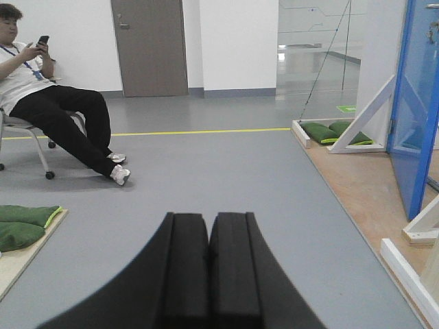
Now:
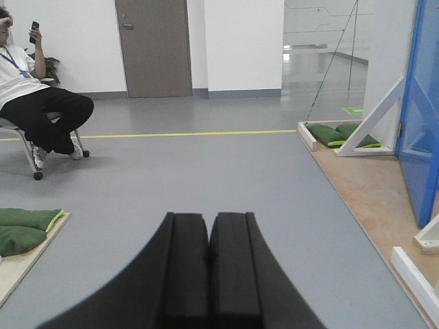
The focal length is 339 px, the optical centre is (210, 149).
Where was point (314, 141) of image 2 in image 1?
[308, 139]
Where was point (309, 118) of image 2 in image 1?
[303, 117]
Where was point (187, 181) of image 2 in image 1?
[183, 179]
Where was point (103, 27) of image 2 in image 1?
[99, 26]
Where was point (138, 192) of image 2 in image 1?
[135, 189]
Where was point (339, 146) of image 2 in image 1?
[332, 143]
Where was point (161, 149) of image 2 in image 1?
[157, 147]
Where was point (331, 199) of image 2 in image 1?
[324, 194]
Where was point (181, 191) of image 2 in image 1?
[177, 188]
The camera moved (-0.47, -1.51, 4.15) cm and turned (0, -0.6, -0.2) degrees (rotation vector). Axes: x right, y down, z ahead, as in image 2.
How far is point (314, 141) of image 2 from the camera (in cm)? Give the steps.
Match in image 1: (308, 139)
Lens distortion: small
With the camera's turn undone = (308, 139) rotated by (0, 0.6, 0.2) degrees = (312, 139)
Shift in x = 312 - 314 = -2 px, too small to triangulate
Depth ~ 255.6 cm
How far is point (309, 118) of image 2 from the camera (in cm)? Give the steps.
Match in image 1: (303, 117)
Lens distortion: small
With the camera's turn undone = (303, 117) rotated by (0, 0.6, 0.2) degrees = (307, 117)
Shift in x = 307 - 309 = -2 px, too small to triangulate
Depth ~ 343.1 cm
